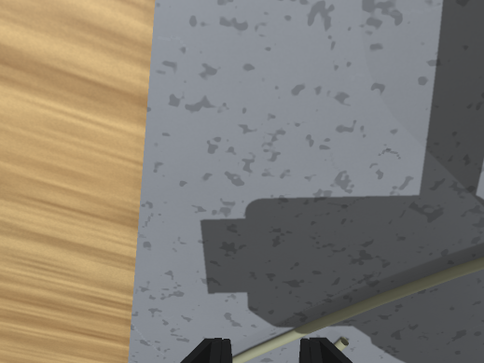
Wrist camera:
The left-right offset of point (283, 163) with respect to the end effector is 0.6 centimeters to the right.
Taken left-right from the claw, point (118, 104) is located 4.0 centimeters to the left.
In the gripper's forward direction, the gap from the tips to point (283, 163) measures 5.1 centimeters.
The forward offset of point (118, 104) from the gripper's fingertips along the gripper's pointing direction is 5.3 centimeters.
